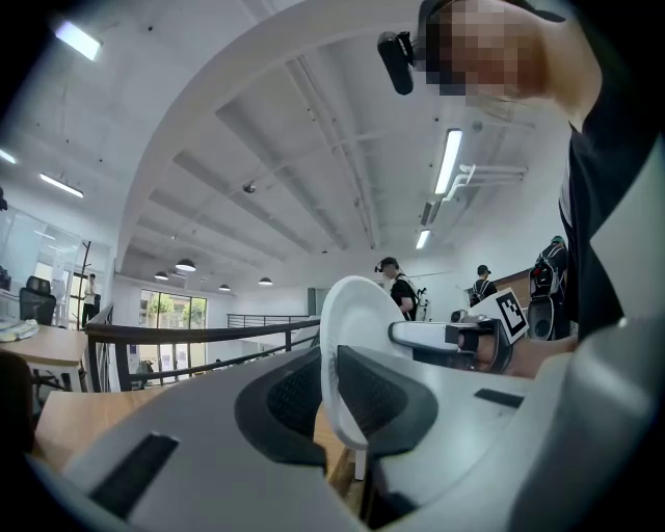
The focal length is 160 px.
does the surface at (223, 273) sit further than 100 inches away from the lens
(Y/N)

Y.

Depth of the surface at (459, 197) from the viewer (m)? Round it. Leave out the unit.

2.31

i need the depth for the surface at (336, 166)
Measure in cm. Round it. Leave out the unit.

276

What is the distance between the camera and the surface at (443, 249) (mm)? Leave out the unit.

5384

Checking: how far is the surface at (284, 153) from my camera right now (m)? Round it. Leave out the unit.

2.39

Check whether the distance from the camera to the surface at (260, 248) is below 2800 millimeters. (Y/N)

N.

